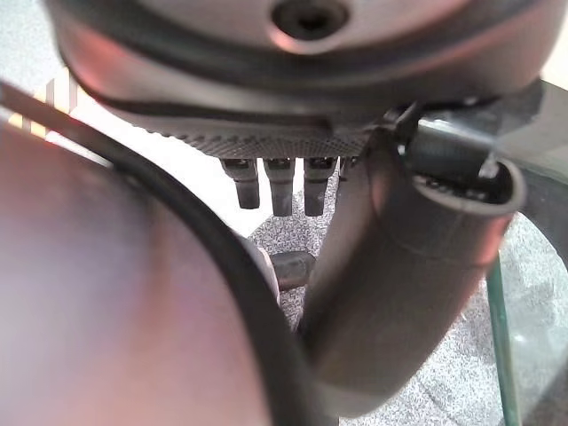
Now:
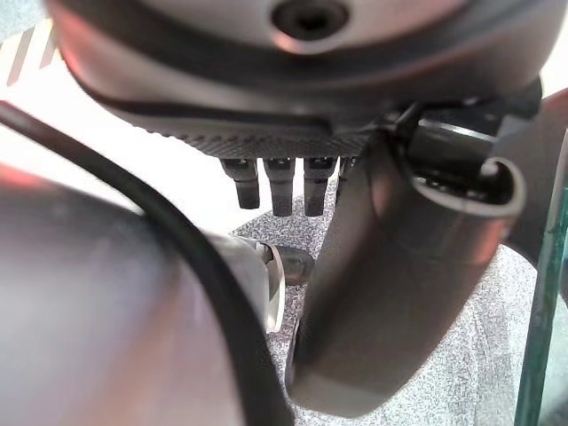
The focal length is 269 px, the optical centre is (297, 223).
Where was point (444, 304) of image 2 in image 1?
on the gripper
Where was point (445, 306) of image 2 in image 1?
on the gripper
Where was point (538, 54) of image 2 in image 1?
on the gripper
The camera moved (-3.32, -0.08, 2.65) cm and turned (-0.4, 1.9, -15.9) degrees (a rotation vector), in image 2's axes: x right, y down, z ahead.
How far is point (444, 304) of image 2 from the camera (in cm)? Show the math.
Same point in image 1: it moves with the camera, so can't triangulate
Depth by eye ~ 6.9 cm
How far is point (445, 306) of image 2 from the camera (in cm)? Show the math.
Same point in image 1: it moves with the camera, so can't triangulate
Depth by eye ~ 6.9 cm
